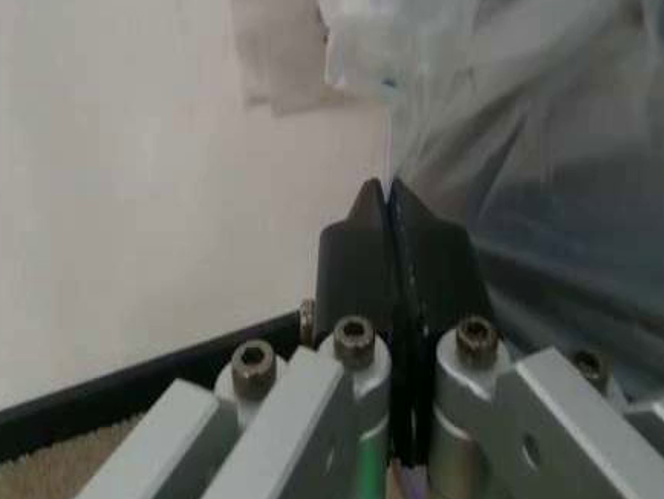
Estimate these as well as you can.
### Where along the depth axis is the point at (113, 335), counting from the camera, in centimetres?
Close to 48.4 centimetres.

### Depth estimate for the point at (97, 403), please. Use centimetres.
50.8 centimetres or so.

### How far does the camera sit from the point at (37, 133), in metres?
I'd estimate 0.379 metres.

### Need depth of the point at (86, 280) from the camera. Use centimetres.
Somewhere near 44.9 centimetres.

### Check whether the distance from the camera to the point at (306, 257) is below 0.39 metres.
No.

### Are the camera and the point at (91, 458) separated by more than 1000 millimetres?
No.

